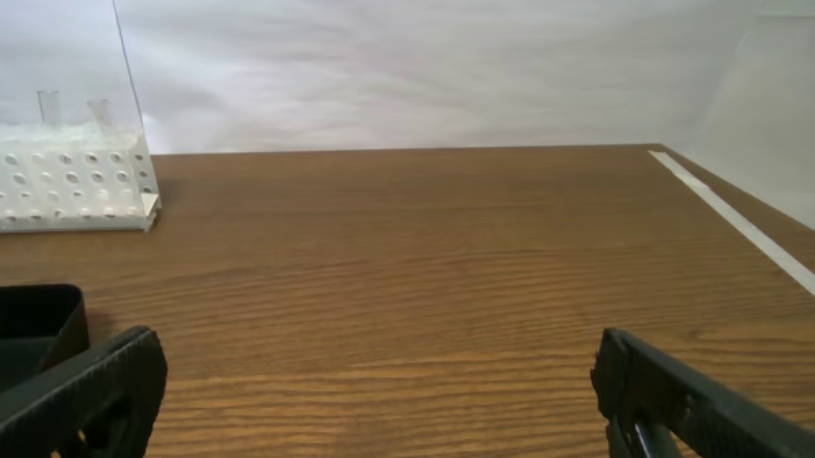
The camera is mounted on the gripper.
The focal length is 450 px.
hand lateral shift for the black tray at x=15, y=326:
268 mm left.
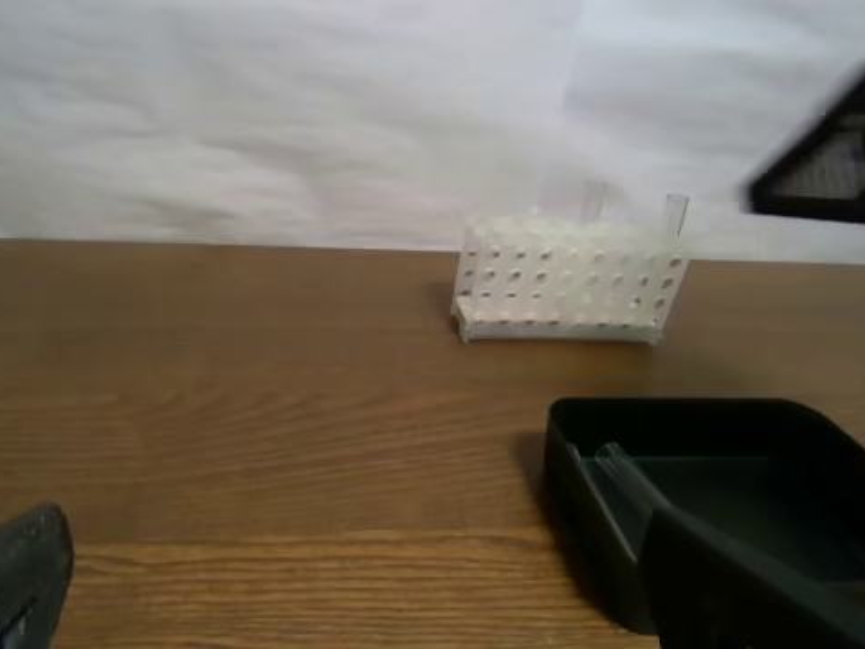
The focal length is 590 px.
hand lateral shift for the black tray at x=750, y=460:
255 mm right.
